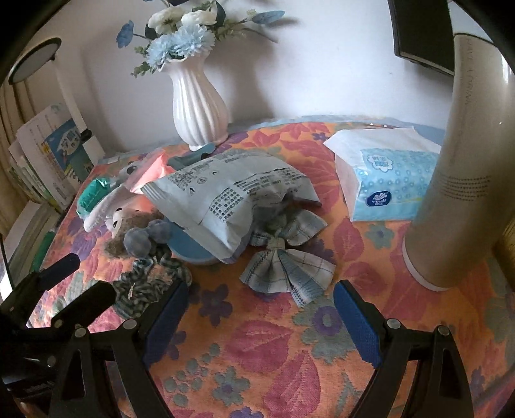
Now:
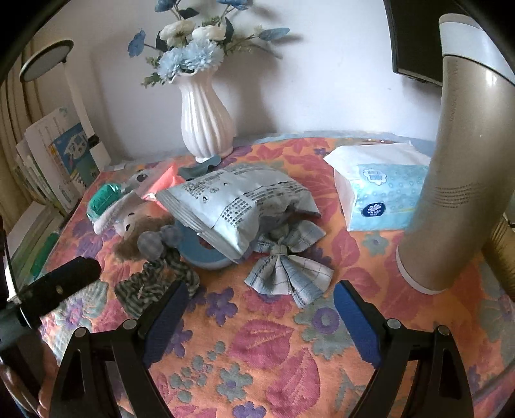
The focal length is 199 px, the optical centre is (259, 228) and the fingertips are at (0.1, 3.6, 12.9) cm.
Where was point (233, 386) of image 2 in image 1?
[229, 391]
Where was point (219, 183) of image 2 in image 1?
[207, 173]
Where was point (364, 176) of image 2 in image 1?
[369, 162]
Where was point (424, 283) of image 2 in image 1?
[432, 279]
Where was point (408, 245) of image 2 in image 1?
[415, 237]
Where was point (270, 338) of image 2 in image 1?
[267, 340]
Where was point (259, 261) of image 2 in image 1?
[254, 256]
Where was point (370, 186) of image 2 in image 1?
[375, 173]
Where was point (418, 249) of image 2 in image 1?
[426, 242]
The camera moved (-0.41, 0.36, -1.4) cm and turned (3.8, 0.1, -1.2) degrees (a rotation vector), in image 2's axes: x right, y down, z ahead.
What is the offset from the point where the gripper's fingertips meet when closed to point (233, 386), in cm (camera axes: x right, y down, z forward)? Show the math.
Same point in image 1: (229, 391)
Lens distortion: too large to triangulate
Depth by eye ≈ 10.2 cm
Right of the camera ≈ -1.8 cm
Down from the camera ≈ 10.8 cm
Offset = (right, down, depth) - fingertips = (-1.8, 10.8, 10.2) - (0.1, 3.6, 12.9) = (-1.9, 7.2, -2.7) cm
Between the fingers? no
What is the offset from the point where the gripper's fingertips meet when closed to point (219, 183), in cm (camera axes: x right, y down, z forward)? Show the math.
Same point in image 1: (207, 173)
Lens distortion: small
Corrected for the turn = (207, 173) rotated by (-3.8, -0.1, 1.2) degrees = (208, 186)
Shift in x = 208 - 219 = -11 px
Pixels from centre = 208 - 259 = -51 px
Depth = (focal length × move right - pixels from centre × move ahead) / shift = (199 × (-0.41) - (-51) × (-1.4)) / (-11) = (-81.59 - 71.4) / (-11) = -152.99 / (-11) = 13.9 cm
Right of the camera = (x - centre x) × depth / focal length = (219 - 259) × 13.9 / 199 = -2.8 cm
Down from the camera = (y - centre y) × depth / focal length = (183 - 228) × 13.9 / 199 = -3.1 cm
Offset = (right, down, depth) - fingertips = (-2.8, -3.1, 13.9) - (0.1, 3.6, 12.9) = (-2.9, -6.7, 1.0) cm
Between the fingers? no
